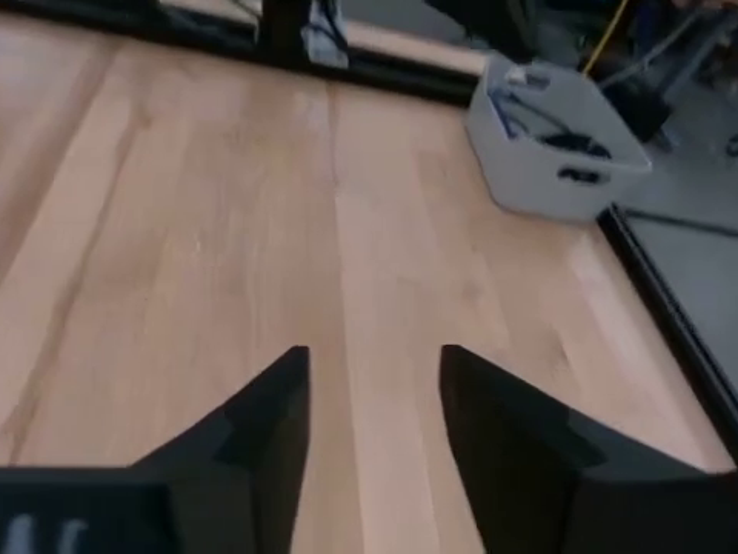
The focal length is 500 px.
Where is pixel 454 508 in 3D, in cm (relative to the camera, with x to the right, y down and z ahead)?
(5.0, 13.8, 30.1)

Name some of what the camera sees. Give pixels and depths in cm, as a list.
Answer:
- bin [531,173]: 49.8 cm

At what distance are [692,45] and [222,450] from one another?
3.560 meters

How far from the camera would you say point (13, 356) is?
27.3 cm

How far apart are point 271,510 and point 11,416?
26.2 cm

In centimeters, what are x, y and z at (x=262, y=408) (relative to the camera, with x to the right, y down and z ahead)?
(-1.6, 2.0, 7.3)

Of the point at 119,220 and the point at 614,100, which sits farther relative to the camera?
the point at 614,100

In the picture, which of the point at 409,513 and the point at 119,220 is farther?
the point at 119,220

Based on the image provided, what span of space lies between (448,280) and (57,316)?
11.66 inches

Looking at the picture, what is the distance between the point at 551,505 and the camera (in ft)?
0.213

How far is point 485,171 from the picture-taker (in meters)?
0.552

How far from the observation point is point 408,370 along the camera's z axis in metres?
0.357

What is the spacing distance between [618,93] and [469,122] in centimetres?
269.7

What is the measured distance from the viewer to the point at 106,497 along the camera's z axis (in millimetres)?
34

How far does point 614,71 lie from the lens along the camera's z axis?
10.076 ft

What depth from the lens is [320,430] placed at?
30.6 centimetres

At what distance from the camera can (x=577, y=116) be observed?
1.995 feet

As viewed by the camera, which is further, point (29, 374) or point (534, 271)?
point (534, 271)
